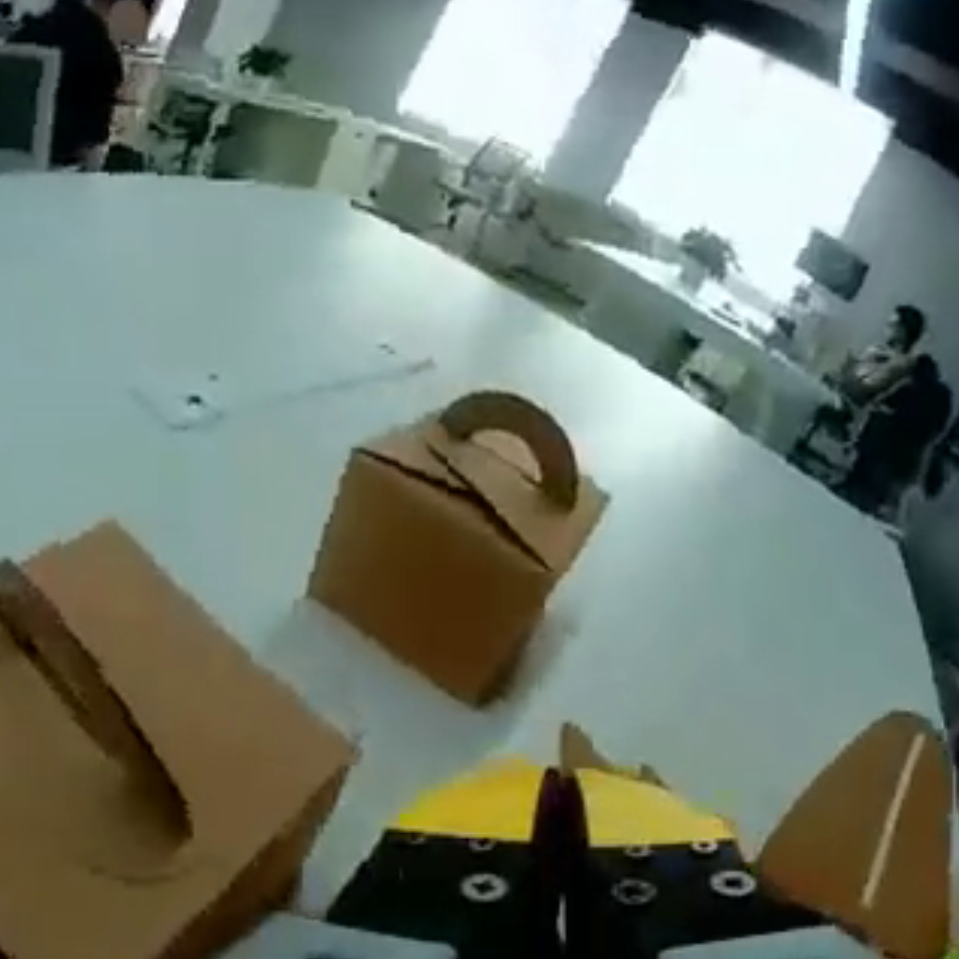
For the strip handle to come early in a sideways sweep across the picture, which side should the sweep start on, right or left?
Left.
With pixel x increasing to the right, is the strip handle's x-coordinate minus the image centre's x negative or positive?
Negative.
